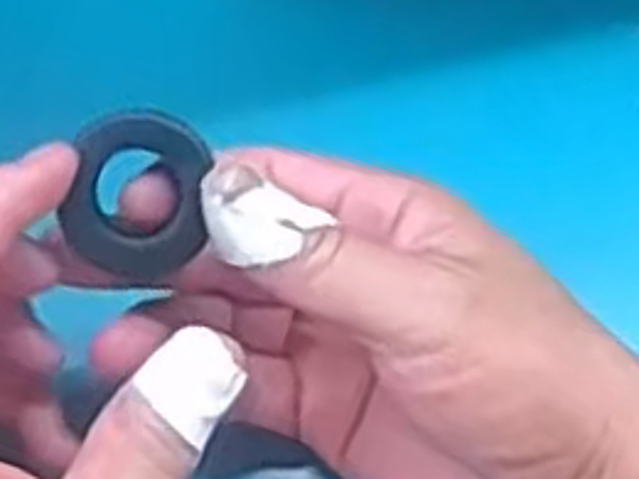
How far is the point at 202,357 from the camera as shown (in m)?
0.35

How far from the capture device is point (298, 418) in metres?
0.40

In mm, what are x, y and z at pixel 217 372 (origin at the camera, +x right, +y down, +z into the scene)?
(-23, 30, 352)

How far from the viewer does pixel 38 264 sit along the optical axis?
362mm

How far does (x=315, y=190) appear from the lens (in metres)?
0.38

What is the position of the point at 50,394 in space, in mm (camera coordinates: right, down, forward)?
(-67, 39, 390)

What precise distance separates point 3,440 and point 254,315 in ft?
0.23

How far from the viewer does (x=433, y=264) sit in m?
0.35

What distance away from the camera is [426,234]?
1.225 ft

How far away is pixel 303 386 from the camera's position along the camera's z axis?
0.40m

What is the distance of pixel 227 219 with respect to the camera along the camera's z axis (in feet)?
1.14

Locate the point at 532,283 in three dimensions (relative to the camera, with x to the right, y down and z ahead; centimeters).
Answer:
(4.8, 1.0, 36.1)

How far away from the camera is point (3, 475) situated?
13.23 inches
